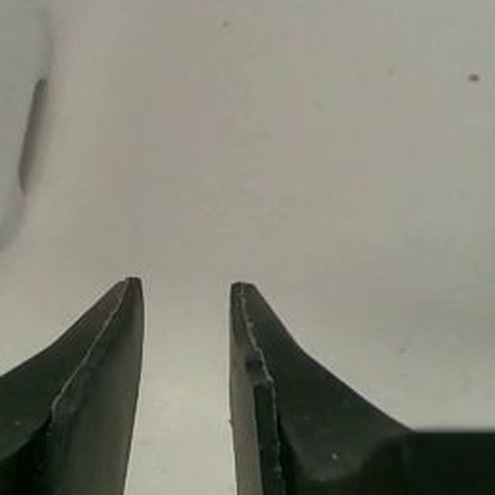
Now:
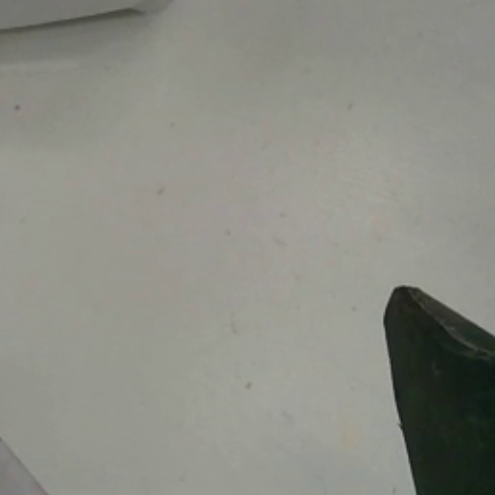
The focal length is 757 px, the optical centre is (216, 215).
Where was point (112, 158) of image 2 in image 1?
out of view
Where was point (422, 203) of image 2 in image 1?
hidden
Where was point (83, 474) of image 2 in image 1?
out of view
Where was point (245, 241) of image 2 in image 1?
hidden
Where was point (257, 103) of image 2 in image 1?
hidden
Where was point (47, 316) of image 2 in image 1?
out of view
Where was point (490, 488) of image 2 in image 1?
on the gripper
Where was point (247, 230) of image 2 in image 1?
hidden
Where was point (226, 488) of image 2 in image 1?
out of view
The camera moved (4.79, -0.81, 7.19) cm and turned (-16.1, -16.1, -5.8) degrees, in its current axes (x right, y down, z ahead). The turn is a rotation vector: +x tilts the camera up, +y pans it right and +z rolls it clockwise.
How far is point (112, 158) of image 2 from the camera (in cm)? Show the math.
Same point in image 1: out of view, so can't triangulate
Depth by eye: about 52.6 cm
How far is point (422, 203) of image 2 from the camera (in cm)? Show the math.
Same point in image 1: hidden, so can't triangulate
Depth by eye: about 36.6 cm
